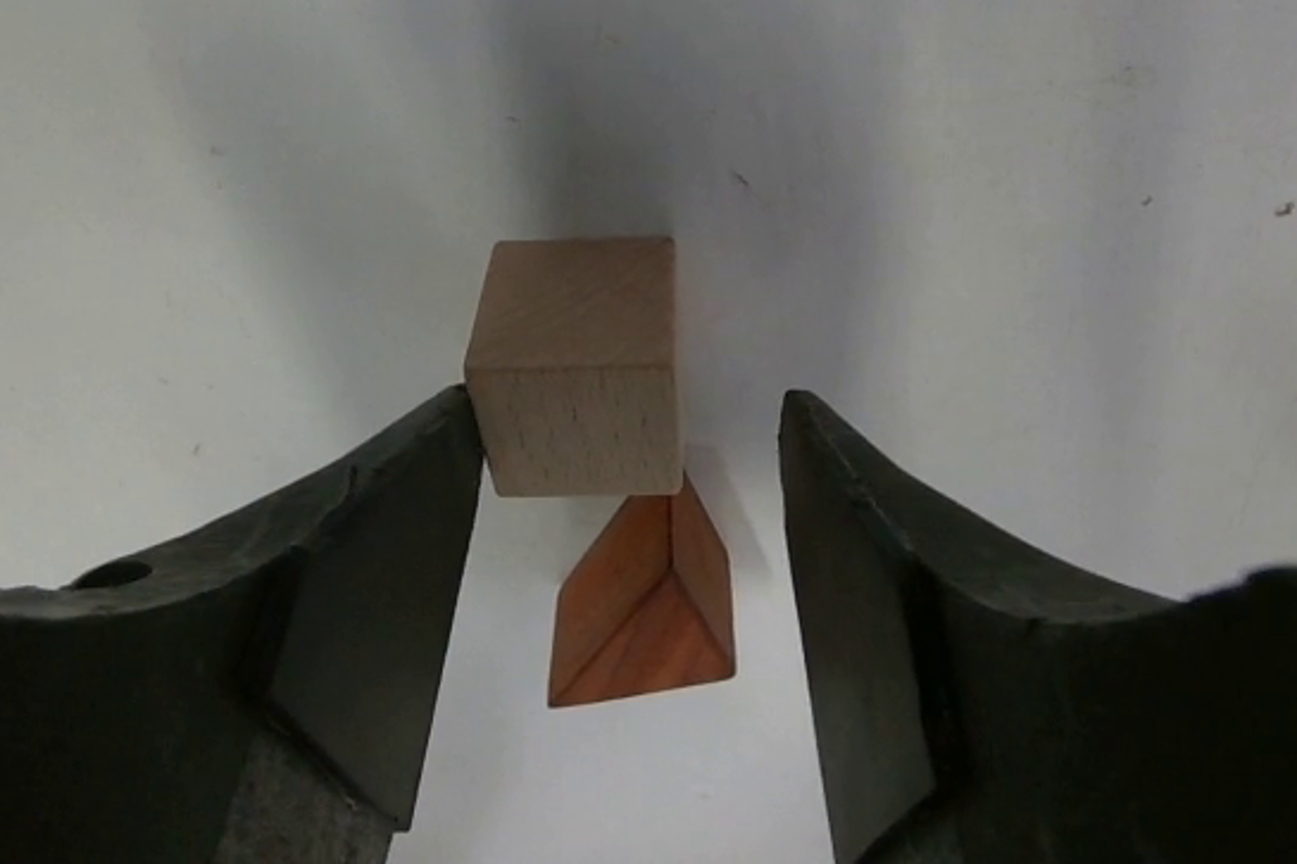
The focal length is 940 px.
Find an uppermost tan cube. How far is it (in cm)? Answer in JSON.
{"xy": [572, 351], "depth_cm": 13.2}
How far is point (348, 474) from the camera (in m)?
0.104
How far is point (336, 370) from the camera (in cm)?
17.3
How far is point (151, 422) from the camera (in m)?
0.183
